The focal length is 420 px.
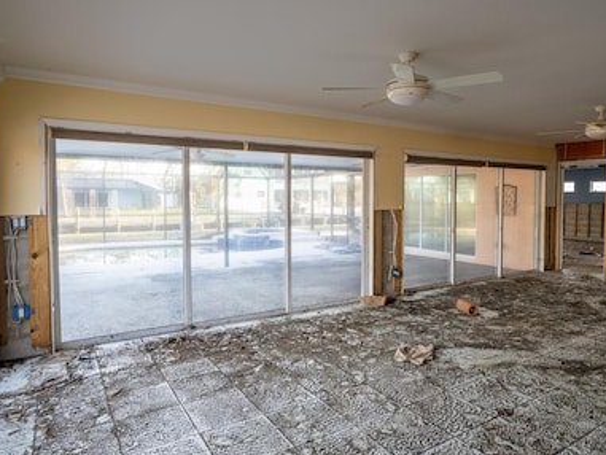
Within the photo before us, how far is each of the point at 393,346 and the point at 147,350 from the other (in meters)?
2.40

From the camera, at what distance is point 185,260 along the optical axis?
4.73 m

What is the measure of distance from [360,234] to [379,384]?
3.06 metres

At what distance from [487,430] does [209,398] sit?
6.32ft

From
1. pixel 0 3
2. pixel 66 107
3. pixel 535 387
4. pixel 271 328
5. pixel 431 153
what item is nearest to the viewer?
pixel 0 3

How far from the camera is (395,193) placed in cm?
625

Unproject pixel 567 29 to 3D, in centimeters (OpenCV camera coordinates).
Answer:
(180, -135, 277)

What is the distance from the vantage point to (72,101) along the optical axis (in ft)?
13.4

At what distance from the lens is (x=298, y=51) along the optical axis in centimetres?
329

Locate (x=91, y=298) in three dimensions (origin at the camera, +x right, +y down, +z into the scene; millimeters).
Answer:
(-2811, 932, 5831)

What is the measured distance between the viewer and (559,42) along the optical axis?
9.84ft

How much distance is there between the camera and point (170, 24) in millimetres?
2842

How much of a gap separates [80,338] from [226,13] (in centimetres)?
351

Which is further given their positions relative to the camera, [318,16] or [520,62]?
[520,62]

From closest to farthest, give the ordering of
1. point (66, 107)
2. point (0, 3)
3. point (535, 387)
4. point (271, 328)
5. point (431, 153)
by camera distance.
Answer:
1. point (0, 3)
2. point (535, 387)
3. point (66, 107)
4. point (271, 328)
5. point (431, 153)

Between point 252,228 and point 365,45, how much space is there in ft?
10.6

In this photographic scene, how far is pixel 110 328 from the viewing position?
4.71 metres

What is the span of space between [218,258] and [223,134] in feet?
8.40

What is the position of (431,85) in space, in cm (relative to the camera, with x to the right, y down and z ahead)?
(100, -110, 320)

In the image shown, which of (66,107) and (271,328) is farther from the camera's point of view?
(271,328)

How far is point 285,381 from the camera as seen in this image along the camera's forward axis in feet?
11.4

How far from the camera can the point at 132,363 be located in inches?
153

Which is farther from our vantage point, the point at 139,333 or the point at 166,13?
the point at 139,333
